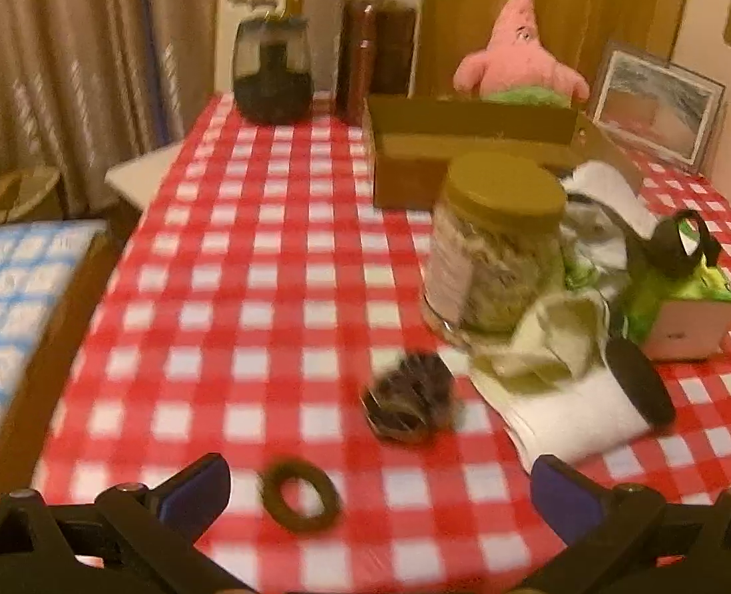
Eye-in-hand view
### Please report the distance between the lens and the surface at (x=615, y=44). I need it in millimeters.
680 mm.

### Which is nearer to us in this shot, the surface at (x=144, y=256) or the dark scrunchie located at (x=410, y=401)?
The dark scrunchie located at (x=410, y=401).

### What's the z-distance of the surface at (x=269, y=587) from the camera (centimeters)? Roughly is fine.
25 cm.

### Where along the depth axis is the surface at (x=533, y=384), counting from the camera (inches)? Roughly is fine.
14 in.

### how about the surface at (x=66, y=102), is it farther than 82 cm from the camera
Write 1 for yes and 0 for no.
1

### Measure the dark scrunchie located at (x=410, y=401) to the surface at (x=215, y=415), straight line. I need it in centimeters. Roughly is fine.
14 cm.

